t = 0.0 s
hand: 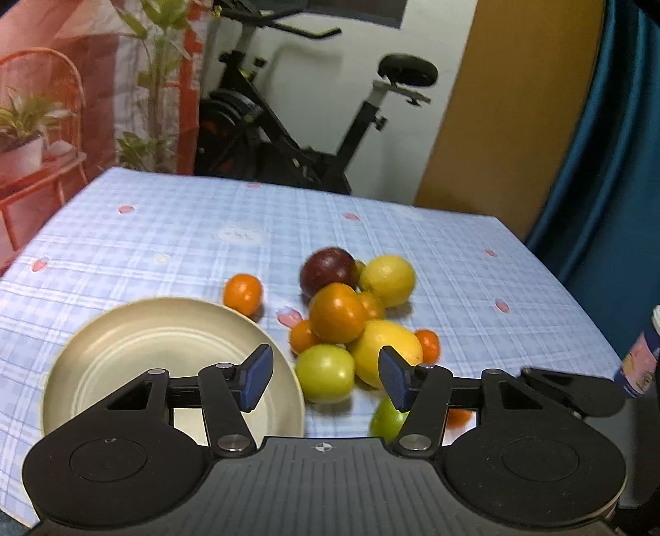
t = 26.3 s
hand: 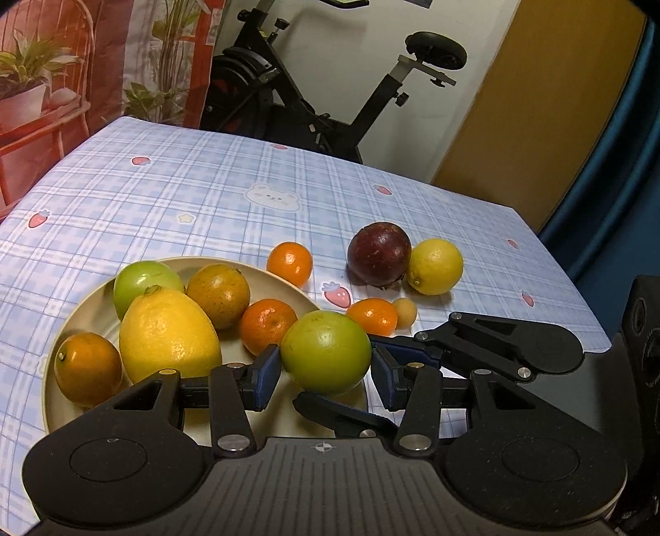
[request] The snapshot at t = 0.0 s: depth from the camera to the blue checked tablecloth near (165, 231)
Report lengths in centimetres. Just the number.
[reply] 35.5
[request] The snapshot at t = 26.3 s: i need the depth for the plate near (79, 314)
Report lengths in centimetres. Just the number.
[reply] 15.0
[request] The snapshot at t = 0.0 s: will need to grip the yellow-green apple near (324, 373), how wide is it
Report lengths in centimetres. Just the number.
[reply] 4.2
